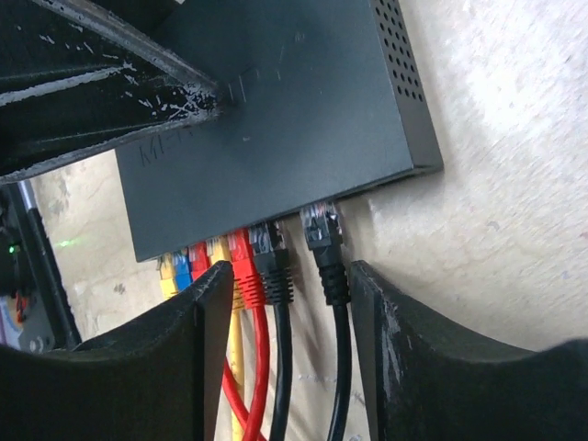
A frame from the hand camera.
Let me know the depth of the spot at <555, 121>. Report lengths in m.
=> 0.108 m
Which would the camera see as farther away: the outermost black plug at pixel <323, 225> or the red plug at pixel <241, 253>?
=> the red plug
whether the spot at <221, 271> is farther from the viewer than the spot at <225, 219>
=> no
